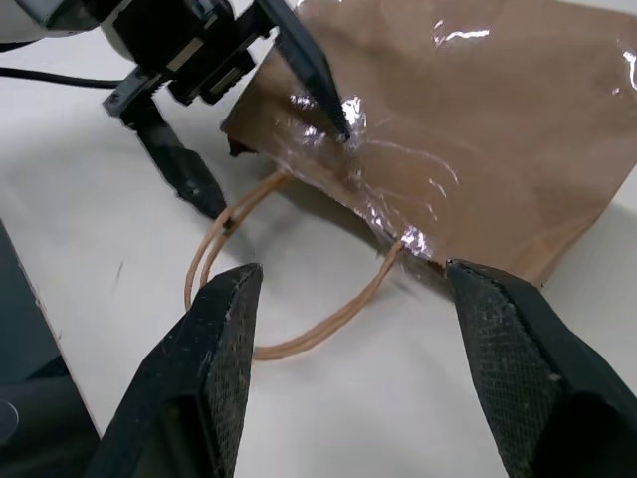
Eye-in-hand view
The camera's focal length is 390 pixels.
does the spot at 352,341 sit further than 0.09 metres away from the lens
Yes.

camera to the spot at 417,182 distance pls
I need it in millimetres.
188 millimetres.

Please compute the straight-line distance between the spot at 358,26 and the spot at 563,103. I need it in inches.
4.3 inches.

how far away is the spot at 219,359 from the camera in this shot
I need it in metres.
0.065 metres.

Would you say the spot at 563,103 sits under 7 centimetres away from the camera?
No.

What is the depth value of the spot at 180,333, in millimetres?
68 millimetres.

